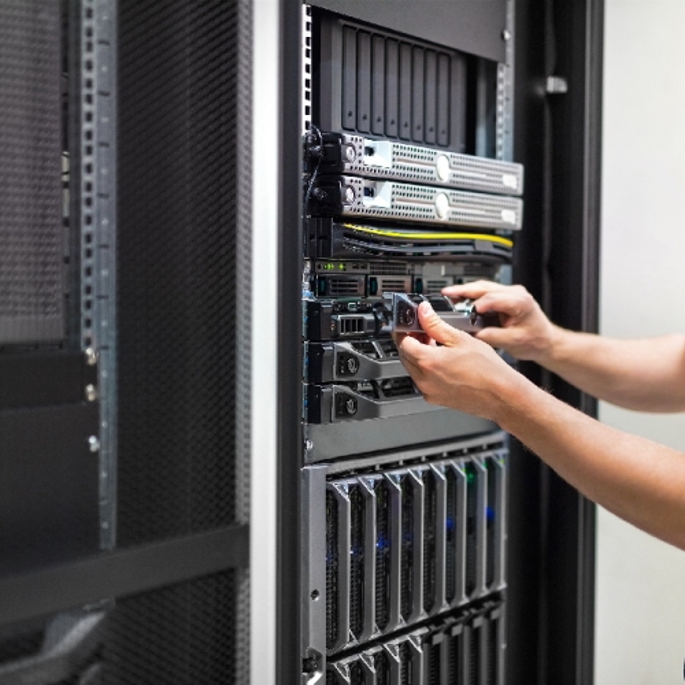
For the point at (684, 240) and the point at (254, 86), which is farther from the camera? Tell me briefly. The point at (684, 240) is deeper.
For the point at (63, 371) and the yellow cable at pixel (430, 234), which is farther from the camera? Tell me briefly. The yellow cable at pixel (430, 234) is deeper.
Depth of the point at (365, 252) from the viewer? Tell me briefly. Estimated at 2.66 m.
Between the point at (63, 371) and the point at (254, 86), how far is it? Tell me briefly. Around 0.58 m, point to point.
